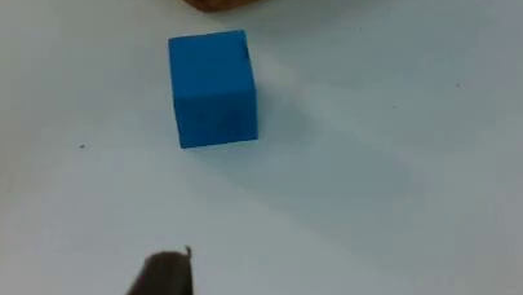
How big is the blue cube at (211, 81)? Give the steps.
Actual size ≈ 6.6 cm
Edge pixels: (206, 35), (220, 143)
Size in pixels = √((220 − 206)² + (143 − 35)²) = 109 px
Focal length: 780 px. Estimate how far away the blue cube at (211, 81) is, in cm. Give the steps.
Depth = focal length × actual size / size in pixels = 780 × 6.6 / 109 = 47.2 cm
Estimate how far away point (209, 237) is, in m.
0.443
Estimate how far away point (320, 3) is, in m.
0.564
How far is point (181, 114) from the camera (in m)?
0.458
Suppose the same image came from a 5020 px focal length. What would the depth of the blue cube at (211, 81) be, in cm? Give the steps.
Depth = focal length × actual size / size in pixels = 5020 × 6.6 / 109 = 304.0 cm
